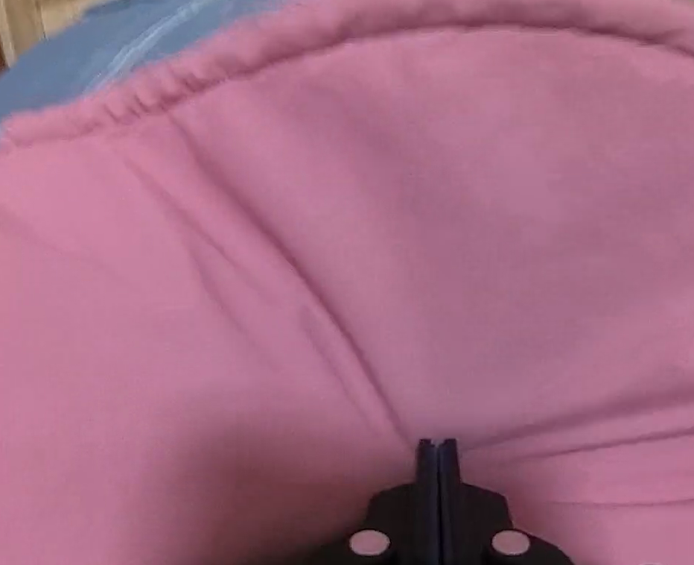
what depth is the large pink garment at (427,251) at
I need it in centimeters.
Answer: 12.0 centimetres
What's the depth of the spot at (686,355) in this frame, in centimeters?
Answer: 9.5 centimetres
Checking: how far is the spot at (691,109) from my camera right now, in centimeters?
Answer: 11.8 centimetres
